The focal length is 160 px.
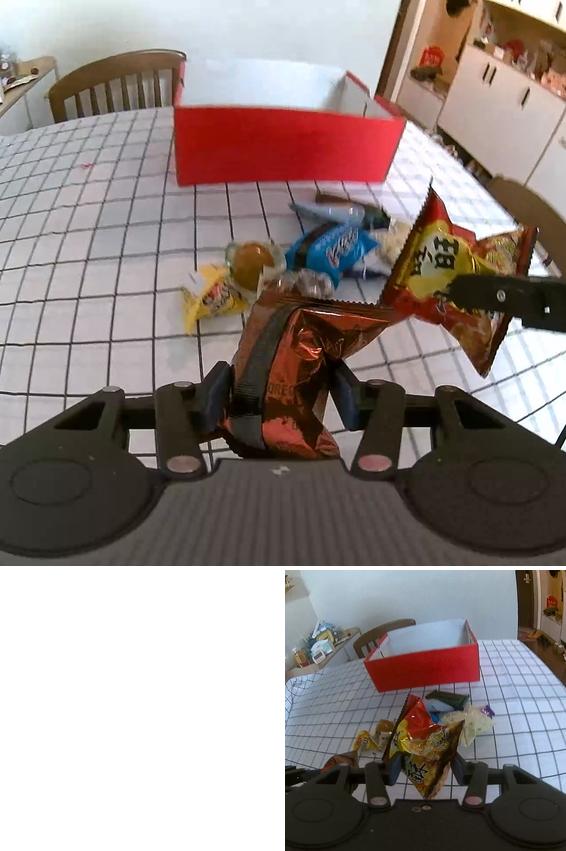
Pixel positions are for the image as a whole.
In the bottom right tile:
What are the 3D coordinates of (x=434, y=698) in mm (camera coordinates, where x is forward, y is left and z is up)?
(365, -21, 28)

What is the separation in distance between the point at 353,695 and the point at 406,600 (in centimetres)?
92.3

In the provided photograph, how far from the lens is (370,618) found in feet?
3.56

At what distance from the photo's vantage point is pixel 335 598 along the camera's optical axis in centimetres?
91.8

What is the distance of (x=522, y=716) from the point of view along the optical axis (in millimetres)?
290

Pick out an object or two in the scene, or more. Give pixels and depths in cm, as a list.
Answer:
- checked tablecloth [527,708]: 29.9 cm
- red-and-yellow chip bag [423,740]: 13.8 cm

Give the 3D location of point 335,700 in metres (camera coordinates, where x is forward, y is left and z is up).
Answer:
(0.491, 0.310, 0.037)

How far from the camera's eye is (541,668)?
1.243 ft

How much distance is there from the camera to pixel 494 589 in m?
0.85

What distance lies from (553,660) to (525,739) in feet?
7.11

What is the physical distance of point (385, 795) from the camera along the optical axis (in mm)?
60

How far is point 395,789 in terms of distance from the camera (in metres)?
0.25

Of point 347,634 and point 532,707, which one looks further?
point 347,634

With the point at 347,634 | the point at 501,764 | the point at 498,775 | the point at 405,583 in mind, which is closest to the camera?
the point at 498,775

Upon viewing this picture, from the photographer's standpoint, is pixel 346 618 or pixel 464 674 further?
pixel 346 618

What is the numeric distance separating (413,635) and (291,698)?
66.7cm

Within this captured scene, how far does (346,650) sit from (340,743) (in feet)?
2.86

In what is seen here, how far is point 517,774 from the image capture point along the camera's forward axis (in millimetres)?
73
